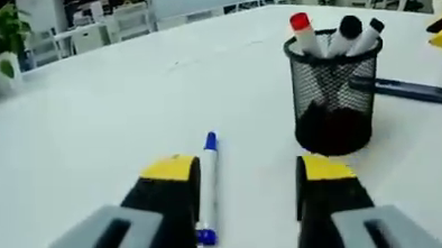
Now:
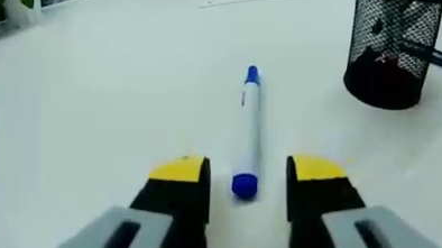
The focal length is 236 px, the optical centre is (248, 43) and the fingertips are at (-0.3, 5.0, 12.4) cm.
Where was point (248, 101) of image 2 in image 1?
[206, 169]
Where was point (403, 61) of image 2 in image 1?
[348, 106]
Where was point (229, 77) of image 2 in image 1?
[196, 135]
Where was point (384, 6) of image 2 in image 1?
[314, 71]
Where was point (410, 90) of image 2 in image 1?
[360, 132]
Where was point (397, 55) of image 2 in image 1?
[340, 104]
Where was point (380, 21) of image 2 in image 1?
[315, 83]
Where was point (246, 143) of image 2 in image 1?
[205, 206]
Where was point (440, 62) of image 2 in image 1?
[395, 92]
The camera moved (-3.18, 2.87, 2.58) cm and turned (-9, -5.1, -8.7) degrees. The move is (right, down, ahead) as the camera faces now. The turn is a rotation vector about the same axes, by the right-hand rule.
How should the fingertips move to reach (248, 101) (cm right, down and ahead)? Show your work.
In image 1: (206, 169)
Lens distortion: too large to triangulate
Depth ≈ 17.2 cm
Right of the camera = (x - centre x) · depth / focal length = (248 - 248) · 17.2 / 236 = 0.0 cm
Down from the camera = (y - centre y) · depth / focal length = (101 - 43) · 17.2 / 236 = 4.2 cm
Offset = (right, down, depth) - fingertips = (0.0, 4.2, 17.2) - (-0.3, 5.0, 12.4) = (0.3, -0.8, 4.8) cm
If I closed now, would that point be between the fingertips? no
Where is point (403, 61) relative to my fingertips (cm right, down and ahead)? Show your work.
In image 1: (348, 106)
Lens distortion: too large to triangulate
Depth ≈ 14.8 cm
Right of the camera ≈ 11.5 cm
Down from the camera ≈ 1.3 cm
Offset = (right, down, depth) - fingertips = (11.5, 1.3, 14.8) - (-0.3, 5.0, 12.4) = (11.8, -3.7, 2.4) cm
If I closed now, would that point be between the fingertips? no
